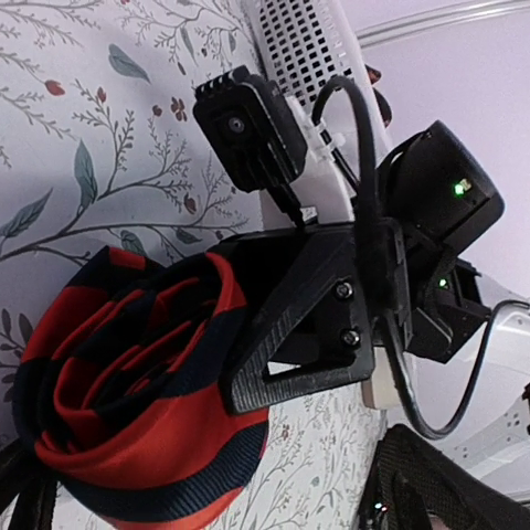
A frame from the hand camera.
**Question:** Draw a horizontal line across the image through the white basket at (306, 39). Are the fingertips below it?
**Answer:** yes

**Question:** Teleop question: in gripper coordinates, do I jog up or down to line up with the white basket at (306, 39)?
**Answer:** up

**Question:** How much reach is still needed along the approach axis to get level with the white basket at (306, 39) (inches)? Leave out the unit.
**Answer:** 12.7

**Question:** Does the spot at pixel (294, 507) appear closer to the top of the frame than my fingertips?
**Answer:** no

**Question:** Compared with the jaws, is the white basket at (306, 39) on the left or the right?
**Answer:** right

